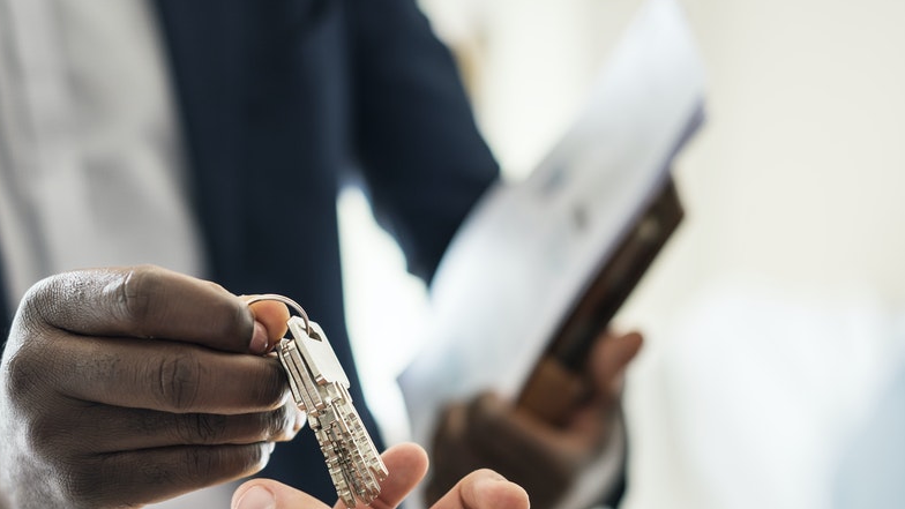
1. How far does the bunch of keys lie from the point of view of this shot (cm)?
Approximately 39.4 cm
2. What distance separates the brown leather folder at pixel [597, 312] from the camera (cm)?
Approximately 60.3 cm
